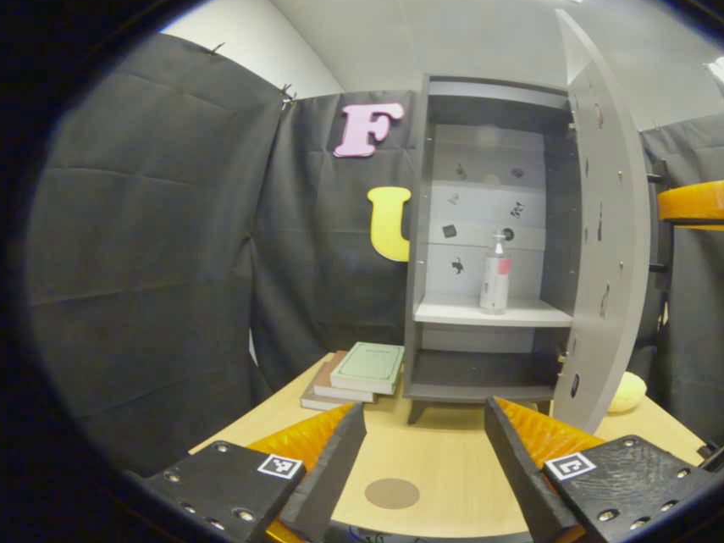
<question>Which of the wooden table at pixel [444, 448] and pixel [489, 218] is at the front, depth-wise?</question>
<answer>The wooden table at pixel [444, 448]</answer>
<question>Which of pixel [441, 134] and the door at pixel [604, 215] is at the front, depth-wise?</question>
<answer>The door at pixel [604, 215]</answer>
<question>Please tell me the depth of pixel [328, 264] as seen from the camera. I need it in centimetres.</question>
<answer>105.7 centimetres</answer>
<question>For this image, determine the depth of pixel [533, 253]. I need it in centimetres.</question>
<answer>69.3 centimetres</answer>
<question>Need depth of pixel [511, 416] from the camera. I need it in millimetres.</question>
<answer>105 millimetres</answer>
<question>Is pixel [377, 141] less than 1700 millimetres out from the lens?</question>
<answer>Yes</answer>
